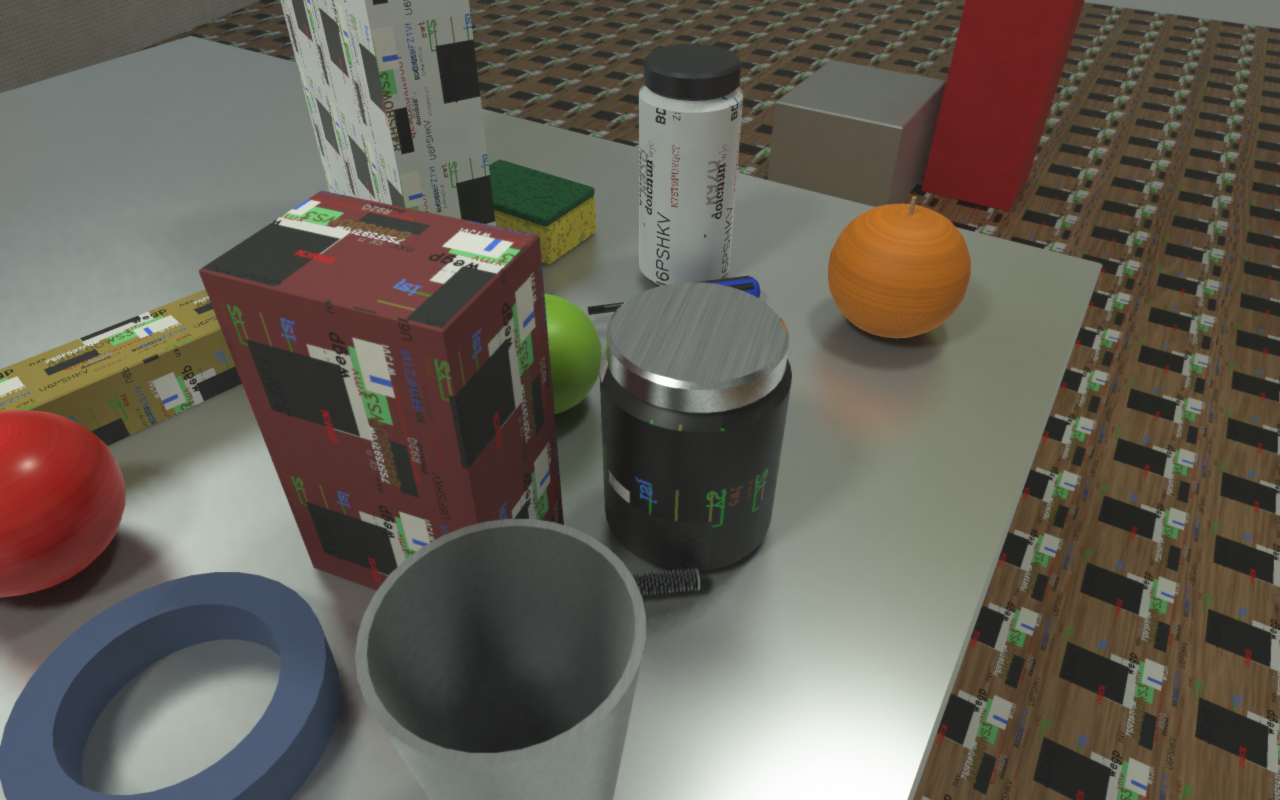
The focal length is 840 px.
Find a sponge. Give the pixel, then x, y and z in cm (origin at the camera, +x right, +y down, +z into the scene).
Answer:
(542, 207), at (-6.6, -13.1, 57.0)

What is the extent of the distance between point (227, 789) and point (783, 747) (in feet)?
0.64

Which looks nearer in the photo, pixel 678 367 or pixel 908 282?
pixel 678 367

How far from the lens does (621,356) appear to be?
0.32 m

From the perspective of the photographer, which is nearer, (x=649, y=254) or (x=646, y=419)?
(x=646, y=419)

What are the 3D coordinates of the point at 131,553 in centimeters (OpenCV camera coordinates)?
(-23.3, 7.0, 38.5)

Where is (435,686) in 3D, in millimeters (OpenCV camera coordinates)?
(-66, 92, 271)

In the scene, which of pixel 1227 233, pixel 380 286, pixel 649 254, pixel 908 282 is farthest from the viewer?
pixel 1227 233

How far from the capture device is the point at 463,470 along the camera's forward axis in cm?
29.0

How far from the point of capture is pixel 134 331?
1.483ft

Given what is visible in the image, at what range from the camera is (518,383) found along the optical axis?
1.018 feet

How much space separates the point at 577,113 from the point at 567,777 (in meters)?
2.91

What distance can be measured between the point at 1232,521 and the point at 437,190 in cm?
156.5

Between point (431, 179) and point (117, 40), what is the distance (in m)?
3.72

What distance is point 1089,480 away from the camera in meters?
1.54

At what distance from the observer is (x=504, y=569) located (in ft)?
0.88

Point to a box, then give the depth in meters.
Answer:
[393,375], 0.273 meters

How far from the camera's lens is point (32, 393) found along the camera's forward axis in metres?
0.41

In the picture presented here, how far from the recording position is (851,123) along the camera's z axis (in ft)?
7.08
